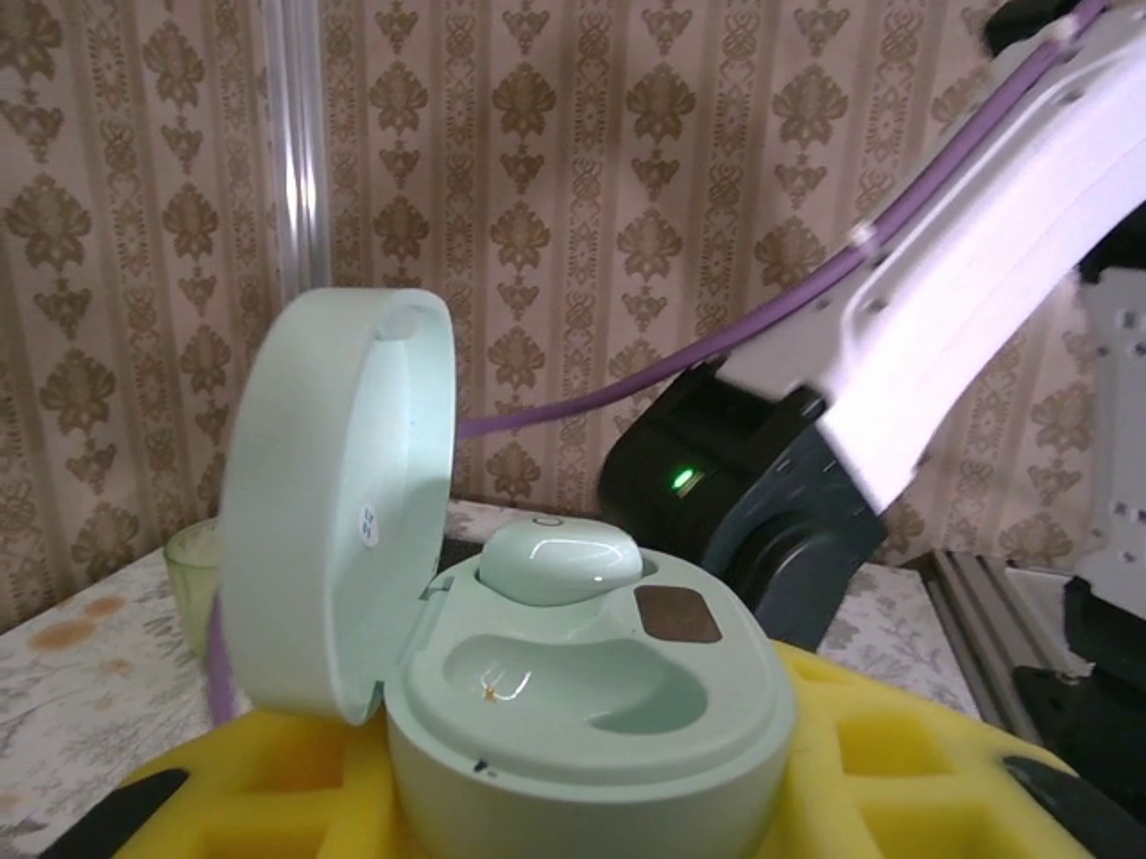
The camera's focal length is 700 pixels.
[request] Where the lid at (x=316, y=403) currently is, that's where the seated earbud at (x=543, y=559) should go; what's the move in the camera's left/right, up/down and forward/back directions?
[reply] left 15 millimeters / up 17 millimeters / back 33 millimeters
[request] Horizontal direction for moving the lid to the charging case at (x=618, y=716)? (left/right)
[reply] right
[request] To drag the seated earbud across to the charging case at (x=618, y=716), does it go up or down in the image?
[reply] down
